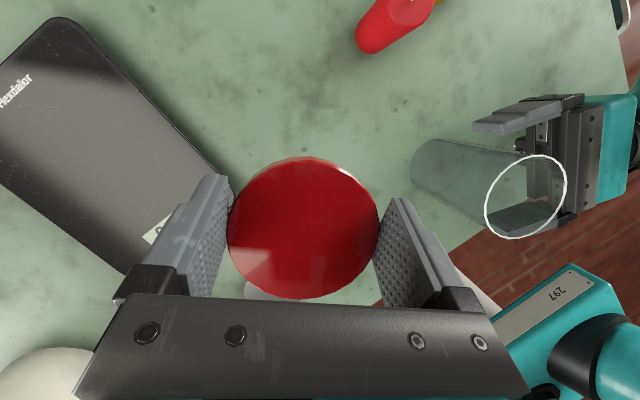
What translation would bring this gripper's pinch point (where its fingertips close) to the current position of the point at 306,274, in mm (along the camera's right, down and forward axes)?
(-1, 32, 4)

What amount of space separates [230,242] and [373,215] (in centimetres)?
7.2

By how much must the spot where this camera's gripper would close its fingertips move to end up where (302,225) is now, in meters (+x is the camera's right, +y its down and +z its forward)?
(-0.002, 0.004, -0.005)

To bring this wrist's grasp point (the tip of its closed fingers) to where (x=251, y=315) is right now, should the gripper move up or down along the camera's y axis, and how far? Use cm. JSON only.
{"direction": "down", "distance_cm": 1.9}

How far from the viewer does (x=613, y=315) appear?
490mm

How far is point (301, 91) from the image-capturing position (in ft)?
0.898

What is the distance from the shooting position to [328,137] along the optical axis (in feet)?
0.962

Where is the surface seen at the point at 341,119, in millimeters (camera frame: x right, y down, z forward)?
(24, -91, 289)

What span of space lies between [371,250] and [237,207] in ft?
0.237

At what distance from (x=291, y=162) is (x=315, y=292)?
7.3cm

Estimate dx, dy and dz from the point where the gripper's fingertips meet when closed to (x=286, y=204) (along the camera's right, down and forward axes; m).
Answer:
(-0.010, -0.006, -0.010)

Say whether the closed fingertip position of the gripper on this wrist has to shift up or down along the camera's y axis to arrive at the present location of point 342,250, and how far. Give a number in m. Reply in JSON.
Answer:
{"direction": "down", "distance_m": 0.018}

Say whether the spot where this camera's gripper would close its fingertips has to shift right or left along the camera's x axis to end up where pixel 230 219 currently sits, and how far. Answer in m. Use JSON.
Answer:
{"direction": "left", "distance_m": 0.036}

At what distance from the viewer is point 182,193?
27.5 cm

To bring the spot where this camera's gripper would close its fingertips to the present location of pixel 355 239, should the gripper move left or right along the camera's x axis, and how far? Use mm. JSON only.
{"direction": "right", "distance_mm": 25}

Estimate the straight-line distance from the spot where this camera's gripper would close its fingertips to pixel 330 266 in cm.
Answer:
3.0

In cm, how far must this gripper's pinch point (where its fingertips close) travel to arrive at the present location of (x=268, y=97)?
18.9

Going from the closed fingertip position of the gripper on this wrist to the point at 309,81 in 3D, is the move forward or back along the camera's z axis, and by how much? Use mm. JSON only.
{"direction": "forward", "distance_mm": 141}

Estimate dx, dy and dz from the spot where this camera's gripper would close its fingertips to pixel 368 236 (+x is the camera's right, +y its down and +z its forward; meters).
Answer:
(0.032, 0.011, 0.002)

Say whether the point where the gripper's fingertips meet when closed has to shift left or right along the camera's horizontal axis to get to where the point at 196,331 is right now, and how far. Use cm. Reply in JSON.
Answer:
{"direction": "left", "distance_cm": 2.0}
